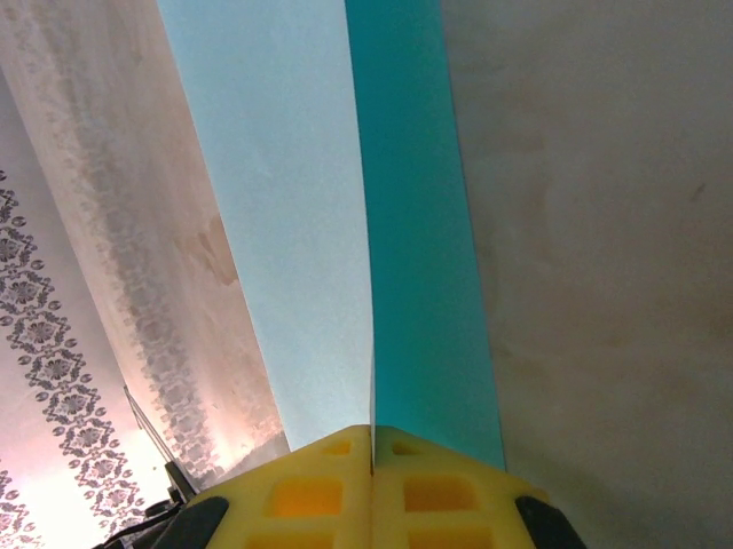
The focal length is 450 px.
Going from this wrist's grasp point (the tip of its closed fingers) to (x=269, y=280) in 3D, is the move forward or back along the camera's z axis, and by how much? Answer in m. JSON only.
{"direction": "forward", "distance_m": 0.046}

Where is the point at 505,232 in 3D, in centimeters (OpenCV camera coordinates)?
(2.1, -0.7, 6.8)

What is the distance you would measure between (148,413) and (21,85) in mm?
376

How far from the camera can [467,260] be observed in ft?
0.243

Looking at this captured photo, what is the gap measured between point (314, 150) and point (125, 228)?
0.231m

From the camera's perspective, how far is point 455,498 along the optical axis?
0.235 ft

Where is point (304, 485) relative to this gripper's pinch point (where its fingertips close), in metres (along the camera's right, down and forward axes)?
(-0.011, -0.002, -0.022)

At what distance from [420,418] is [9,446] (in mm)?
739

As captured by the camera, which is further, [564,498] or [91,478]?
[91,478]

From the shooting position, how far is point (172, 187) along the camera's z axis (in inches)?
7.12

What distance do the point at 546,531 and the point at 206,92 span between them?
0.130 metres

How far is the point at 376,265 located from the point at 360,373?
0.036 m

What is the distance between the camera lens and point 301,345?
0.137m

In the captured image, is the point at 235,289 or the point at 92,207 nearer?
the point at 235,289

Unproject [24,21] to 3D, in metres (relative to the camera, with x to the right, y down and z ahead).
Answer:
(-0.228, -0.173, 0.298)

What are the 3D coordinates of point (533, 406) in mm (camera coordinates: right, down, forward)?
(28, 21, 75)

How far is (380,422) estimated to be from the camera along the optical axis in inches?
3.92

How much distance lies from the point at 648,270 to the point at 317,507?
0.059m

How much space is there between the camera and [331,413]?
5.37 inches

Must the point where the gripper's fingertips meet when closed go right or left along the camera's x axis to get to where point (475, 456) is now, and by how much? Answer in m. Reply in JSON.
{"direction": "right", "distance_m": 0.021}

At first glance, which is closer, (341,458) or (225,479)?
(341,458)

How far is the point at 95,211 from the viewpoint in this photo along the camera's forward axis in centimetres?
34.3

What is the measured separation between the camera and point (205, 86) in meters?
0.127

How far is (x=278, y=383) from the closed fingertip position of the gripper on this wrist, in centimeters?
7.8

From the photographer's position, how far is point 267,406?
18.5 cm

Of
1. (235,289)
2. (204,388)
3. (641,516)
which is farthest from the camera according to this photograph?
(204,388)

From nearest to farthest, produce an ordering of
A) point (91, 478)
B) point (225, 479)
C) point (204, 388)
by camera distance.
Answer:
point (204, 388)
point (225, 479)
point (91, 478)
